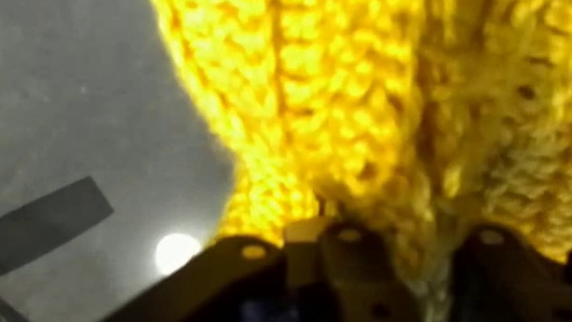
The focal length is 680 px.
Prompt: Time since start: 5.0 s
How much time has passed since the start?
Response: 5.0 s have passed since the start.

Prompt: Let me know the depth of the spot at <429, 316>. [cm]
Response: roughly 13.8 centimetres

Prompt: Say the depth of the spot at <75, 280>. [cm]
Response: roughly 27.0 centimetres

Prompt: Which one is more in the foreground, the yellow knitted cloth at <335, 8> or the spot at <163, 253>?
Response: the yellow knitted cloth at <335, 8>

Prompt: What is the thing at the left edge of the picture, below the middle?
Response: A dark, flat strip

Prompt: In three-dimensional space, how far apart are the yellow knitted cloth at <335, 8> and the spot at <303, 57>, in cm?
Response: roughly 1.1 centimetres

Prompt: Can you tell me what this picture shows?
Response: A close-up of yellow knitted fabric bunched up at dark gripper fingers, above a grey surface with a dark strip and a bright spot of light.

